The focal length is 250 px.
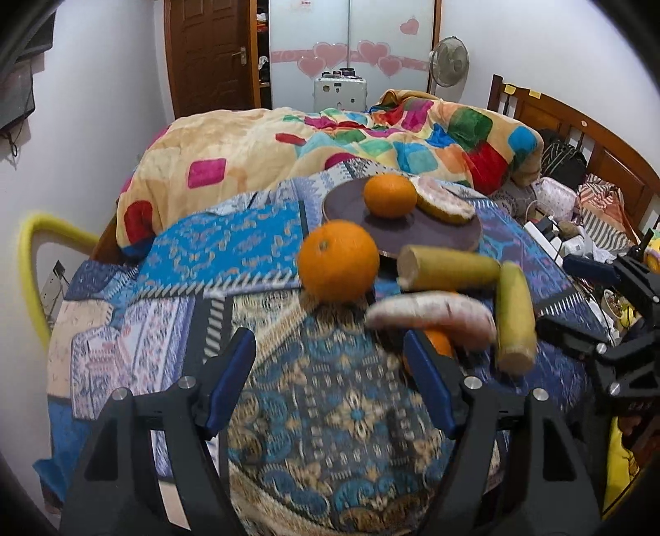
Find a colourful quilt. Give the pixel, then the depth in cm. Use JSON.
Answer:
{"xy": [330, 144], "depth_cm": 51.7}

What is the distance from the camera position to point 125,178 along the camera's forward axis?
1264 millimetres

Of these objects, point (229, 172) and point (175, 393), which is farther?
point (229, 172)

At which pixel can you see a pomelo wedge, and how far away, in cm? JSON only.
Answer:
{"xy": [443, 199], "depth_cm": 28.8}

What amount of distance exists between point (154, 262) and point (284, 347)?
0.679 feet

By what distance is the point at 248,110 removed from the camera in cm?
80.5

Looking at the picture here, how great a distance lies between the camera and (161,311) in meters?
0.204

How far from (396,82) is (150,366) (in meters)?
2.344

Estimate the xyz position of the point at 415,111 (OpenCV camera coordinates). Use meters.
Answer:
(0.323, -0.594, 0.804)

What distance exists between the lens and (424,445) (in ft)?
0.401

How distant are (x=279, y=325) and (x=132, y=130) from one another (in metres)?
2.117

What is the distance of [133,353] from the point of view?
6.50 inches

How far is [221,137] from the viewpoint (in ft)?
1.928

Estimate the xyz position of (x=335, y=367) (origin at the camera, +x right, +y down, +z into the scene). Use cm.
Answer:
(0.3, 7.2, 17.1)

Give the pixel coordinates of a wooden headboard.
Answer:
[578,136]

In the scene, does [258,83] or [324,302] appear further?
[258,83]

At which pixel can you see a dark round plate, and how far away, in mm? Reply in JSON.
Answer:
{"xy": [429, 230], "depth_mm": 280}

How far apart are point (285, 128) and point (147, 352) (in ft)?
2.287

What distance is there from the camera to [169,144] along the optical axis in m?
0.532

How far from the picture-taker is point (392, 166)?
0.546 metres

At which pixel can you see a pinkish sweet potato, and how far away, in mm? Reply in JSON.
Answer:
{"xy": [432, 319], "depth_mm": 150}

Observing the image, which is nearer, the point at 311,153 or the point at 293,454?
the point at 293,454
